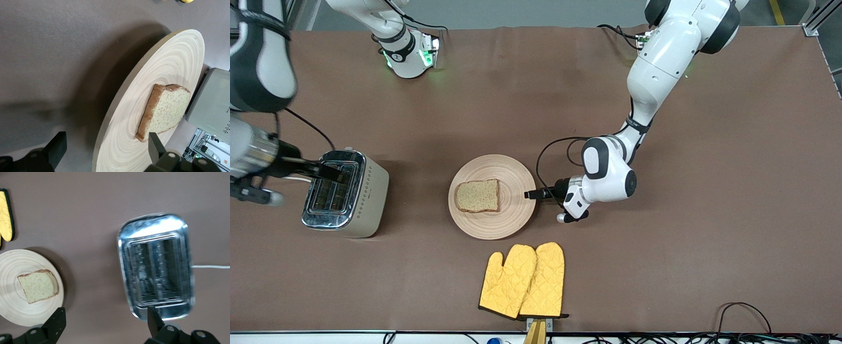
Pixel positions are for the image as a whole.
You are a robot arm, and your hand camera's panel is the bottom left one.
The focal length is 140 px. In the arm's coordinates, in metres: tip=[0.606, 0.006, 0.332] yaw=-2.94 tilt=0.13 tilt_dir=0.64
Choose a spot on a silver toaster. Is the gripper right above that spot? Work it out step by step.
Silver toaster: pixel (155, 268)
Spot straight below the gripper: (122, 259)
Offset right in the picture ≈ 0.084 m
Offset up in the picture ≈ 0.010 m, after correcting for the viewing angle (in raw pixels, the point is below the landing spot)
Picture right, in the arm's axes = (cos(yaw), sin(yaw)) = (cos(-2.94), sin(-2.94)) = (-0.980, -0.200)
Picture up, in the arm's axes = (-sin(yaw), cos(yaw)) = (0.200, -0.980)
Move = offset right × picture right + offset up × picture up = 0.084 × (-0.980, -0.200) + 0.010 × (0.200, -0.980) = (-0.080, -0.027) m
New position = tip + move = (0.606, 0.006) + (-0.080, -0.027) = (0.526, -0.021) m
Length of the move = √((-0.080)² + (-0.027)²) = 0.084 m
Lined up (within 0.02 m)? 0.084 ≥ 0.02, so no
